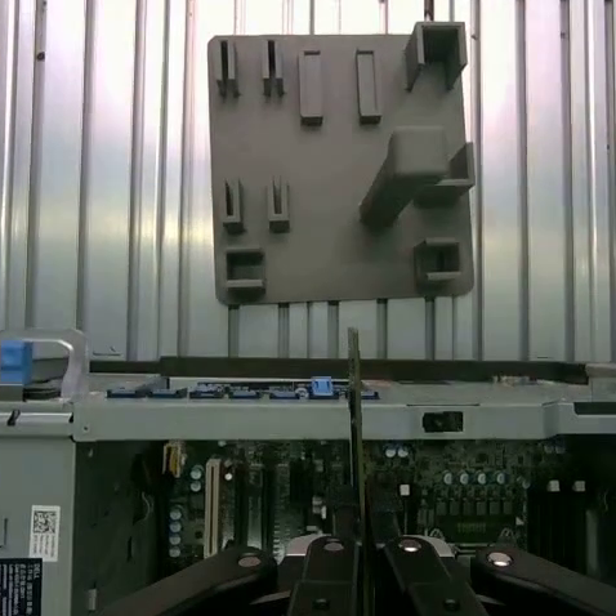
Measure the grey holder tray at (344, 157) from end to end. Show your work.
Actual span ≈ 21.6 cm
Opposite edges: (337, 36), (347, 299)
Span in pixels = √((347 − 337)² + (299 − 36)²) = 263 px
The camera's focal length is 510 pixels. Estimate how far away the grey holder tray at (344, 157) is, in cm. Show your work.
Depth = focal length × actual span ÷ span in pixels = 510 × 21.6 ÷ 263 = 41.9 cm
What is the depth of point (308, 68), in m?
0.404
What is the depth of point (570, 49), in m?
0.435
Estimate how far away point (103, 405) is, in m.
0.233
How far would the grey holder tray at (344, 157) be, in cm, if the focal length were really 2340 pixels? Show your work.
Depth = focal length × actual span ÷ span in pixels = 2340 × 21.6 ÷ 263 = 192.2 cm
